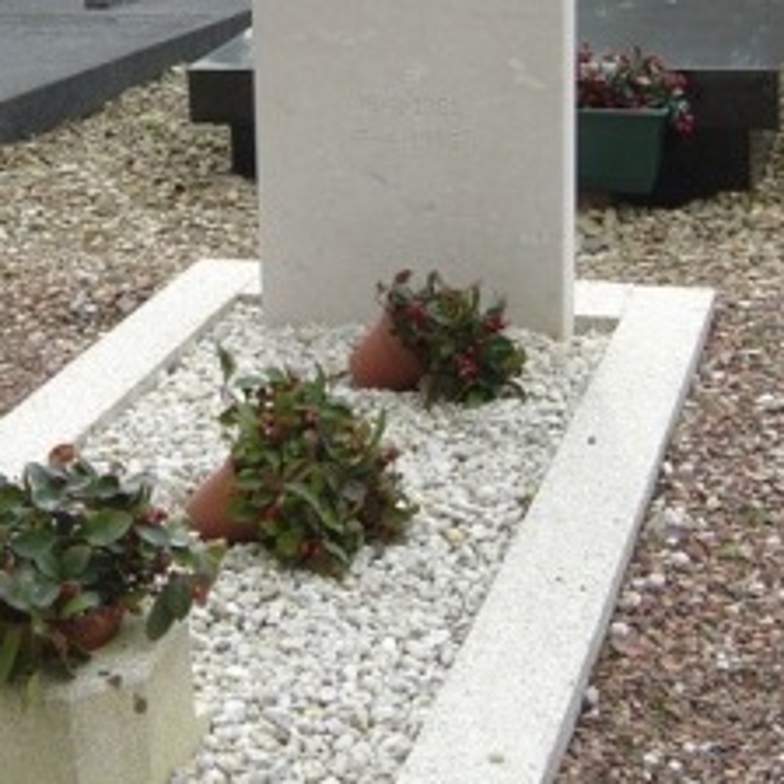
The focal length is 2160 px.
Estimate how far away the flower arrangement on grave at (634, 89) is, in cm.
678.1
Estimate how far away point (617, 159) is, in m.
6.773
